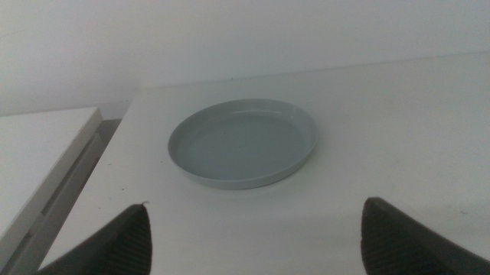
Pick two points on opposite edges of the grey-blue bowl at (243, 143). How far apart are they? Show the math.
Actual size ≈ 18.0 cm
Opposite edges: (171, 157), (318, 131)
Size in the image = √((318 - 171)² + (157 - 131)²) = 149 px
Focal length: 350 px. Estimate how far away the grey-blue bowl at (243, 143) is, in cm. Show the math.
Distance = focal length · actual size / size in the image = 350 · 18.0 / 149 = 42.3 cm
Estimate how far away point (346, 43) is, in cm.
57.8
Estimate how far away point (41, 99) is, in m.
0.630
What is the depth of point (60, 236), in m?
0.343
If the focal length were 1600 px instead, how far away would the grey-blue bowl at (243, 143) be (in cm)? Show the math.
Distance = focal length · actual size / size in the image = 1600 · 18.0 / 149 = 193.3 cm
